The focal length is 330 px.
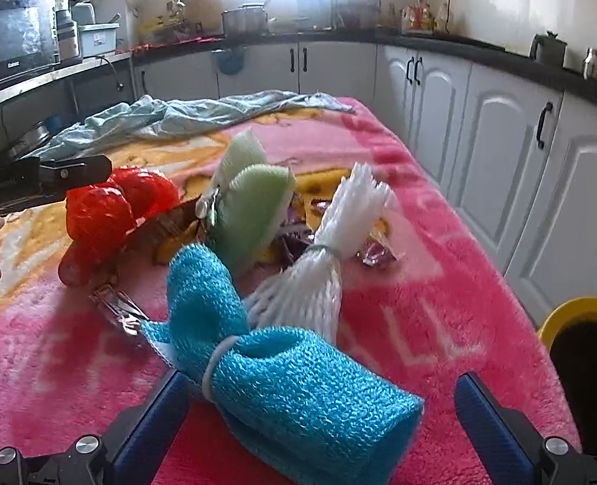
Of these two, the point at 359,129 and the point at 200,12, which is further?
the point at 200,12

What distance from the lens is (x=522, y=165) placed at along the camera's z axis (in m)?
0.732

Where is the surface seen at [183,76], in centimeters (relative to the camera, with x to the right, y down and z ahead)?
(-58.9, -85.7, 147.2)

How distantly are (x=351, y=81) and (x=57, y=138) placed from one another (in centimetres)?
147.8

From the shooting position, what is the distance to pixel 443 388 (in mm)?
153

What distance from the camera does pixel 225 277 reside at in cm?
17.1

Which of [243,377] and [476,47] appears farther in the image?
[476,47]

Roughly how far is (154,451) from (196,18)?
7.352ft

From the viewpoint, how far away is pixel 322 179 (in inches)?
13.82

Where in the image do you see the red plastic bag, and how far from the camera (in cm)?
(120, 204), 22.5 cm

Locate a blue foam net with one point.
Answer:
[282,377]

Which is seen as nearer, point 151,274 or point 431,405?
point 431,405

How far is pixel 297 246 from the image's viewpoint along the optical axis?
23.6cm

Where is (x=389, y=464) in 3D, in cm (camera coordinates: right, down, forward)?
(3.5, 8.7, 10.6)

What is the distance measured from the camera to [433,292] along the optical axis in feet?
0.705

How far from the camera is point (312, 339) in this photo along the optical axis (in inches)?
5.62

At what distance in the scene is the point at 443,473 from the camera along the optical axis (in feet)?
0.375

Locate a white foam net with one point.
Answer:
(326, 263)

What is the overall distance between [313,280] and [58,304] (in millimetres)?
210

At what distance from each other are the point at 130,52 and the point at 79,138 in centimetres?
111.9
